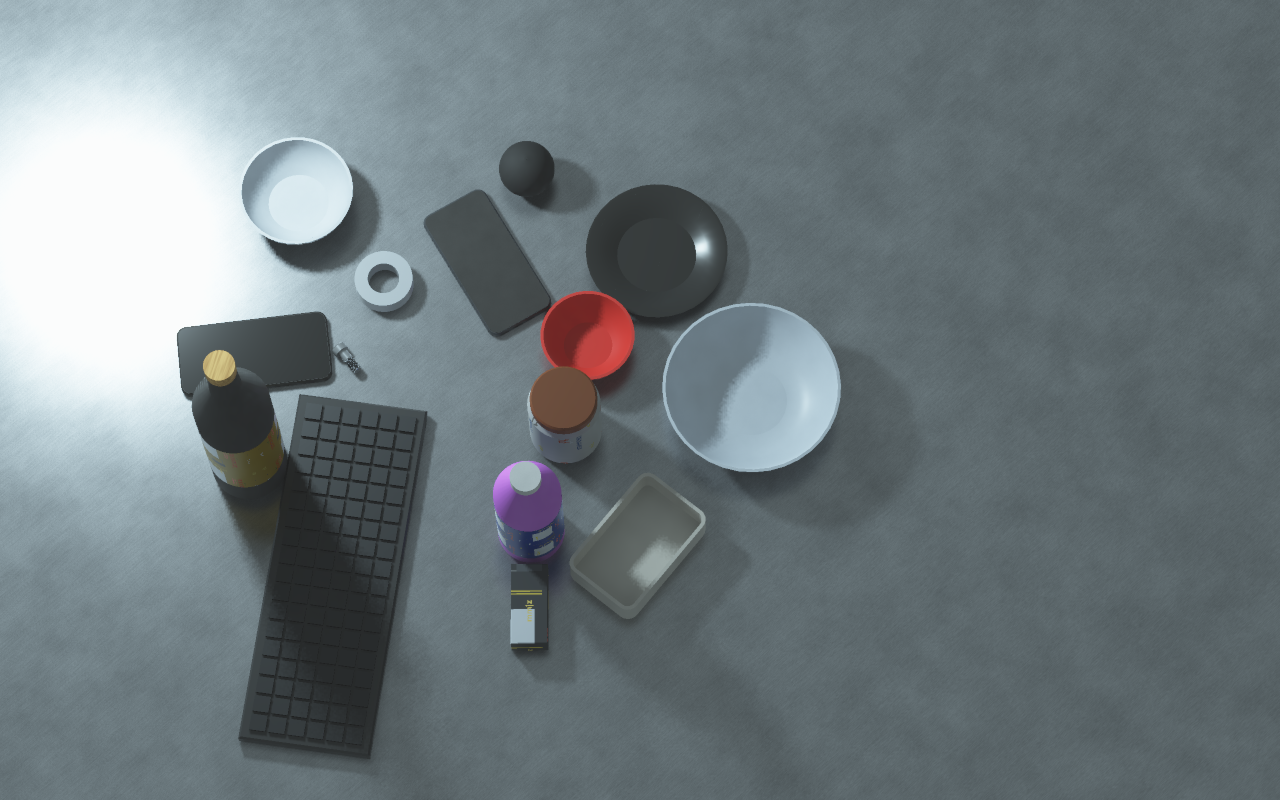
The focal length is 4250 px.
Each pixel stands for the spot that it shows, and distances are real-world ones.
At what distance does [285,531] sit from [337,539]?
0.172 feet

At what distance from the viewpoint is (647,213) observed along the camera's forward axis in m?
4.325

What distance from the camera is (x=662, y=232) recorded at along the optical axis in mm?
4321

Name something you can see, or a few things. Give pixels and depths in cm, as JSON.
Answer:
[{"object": "keyboard", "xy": [333, 577], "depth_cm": 419.8}, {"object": "bottle", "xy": [238, 428], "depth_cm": 405.0}]

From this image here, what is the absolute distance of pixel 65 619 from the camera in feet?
13.784

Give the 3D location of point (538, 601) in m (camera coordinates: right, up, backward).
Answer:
(-0.100, -0.198, -4.175)

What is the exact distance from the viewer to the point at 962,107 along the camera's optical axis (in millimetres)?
4366

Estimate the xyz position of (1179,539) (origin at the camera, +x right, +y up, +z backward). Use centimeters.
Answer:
(53.5, -13.8, -421.8)

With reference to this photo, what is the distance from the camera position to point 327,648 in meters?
4.172

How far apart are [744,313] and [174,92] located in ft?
2.096

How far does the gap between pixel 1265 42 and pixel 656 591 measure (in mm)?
860

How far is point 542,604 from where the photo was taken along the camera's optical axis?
4.174 m

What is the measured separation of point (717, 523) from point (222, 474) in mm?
492

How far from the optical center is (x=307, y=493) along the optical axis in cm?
422.6

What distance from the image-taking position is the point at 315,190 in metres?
4.339
